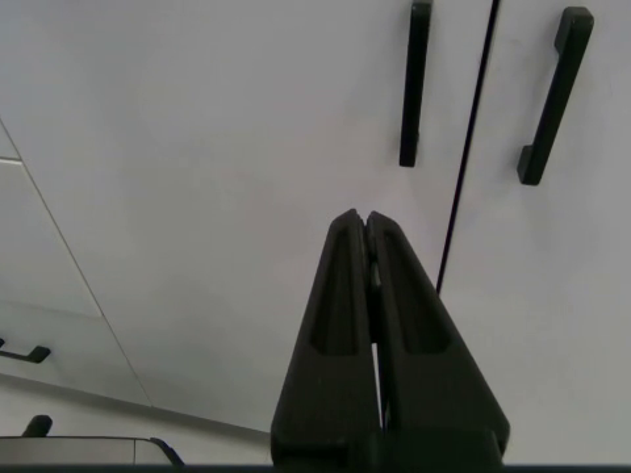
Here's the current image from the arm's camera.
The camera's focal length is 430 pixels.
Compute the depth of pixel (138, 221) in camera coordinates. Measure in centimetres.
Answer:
41.0 cm from the camera.
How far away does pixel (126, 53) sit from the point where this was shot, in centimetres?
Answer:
I'd estimate 29.9 cm.
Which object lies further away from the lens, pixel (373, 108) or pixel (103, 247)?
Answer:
Pixel (103, 247).
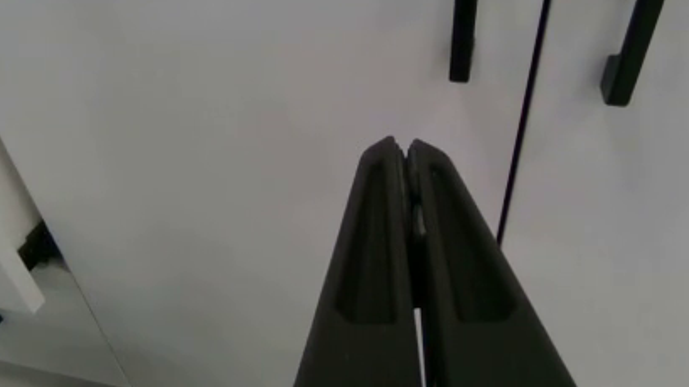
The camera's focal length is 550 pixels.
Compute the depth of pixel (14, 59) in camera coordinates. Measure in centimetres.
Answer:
36.8 cm from the camera.
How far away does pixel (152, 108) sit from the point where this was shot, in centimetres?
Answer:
I'd estimate 37.0 cm.
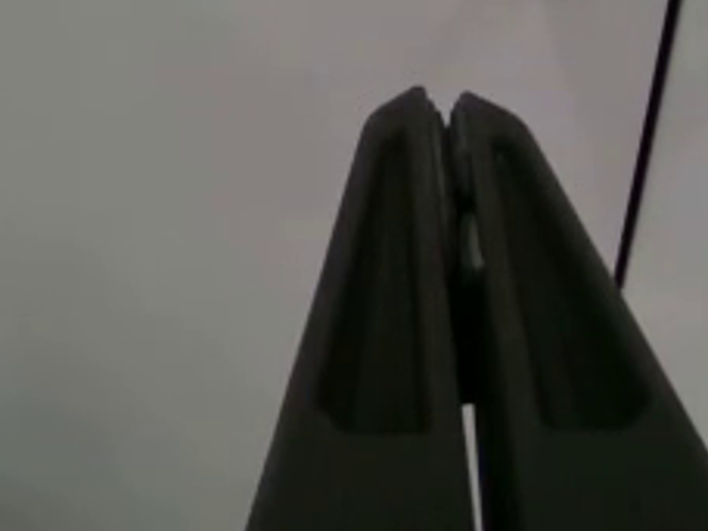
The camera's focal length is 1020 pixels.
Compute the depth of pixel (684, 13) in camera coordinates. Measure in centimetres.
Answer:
28.7 cm from the camera.
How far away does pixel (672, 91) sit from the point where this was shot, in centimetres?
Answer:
I'd estimate 30.7 cm.
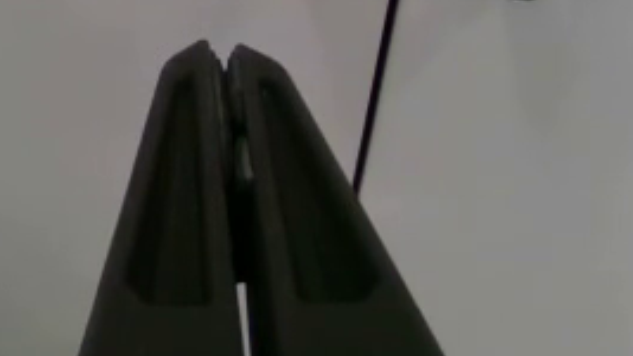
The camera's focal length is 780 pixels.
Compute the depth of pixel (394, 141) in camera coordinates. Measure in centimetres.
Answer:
36.0 cm from the camera.
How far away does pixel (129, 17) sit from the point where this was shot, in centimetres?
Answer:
I'd estimate 32.8 cm.
